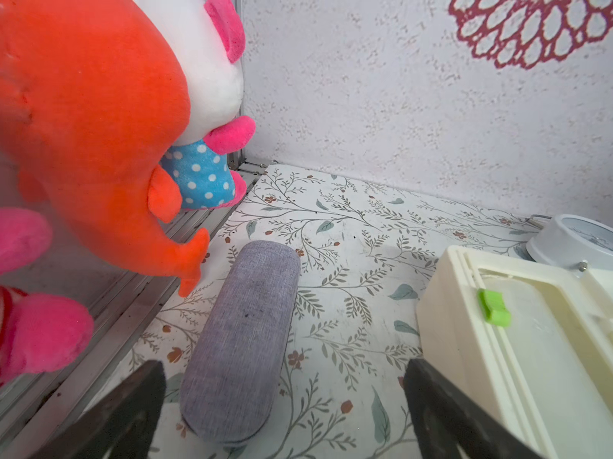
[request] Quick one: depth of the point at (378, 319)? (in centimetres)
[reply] roughly 24.2 centimetres
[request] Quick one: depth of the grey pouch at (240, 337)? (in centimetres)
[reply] roughly 17.8 centimetres
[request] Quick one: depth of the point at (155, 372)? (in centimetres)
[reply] roughly 8.4 centimetres
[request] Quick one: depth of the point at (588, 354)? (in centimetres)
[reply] roughly 15.8 centimetres
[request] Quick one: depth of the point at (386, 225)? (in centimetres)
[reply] roughly 35.4 centimetres
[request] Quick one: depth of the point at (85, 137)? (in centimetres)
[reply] roughly 12.8 centimetres
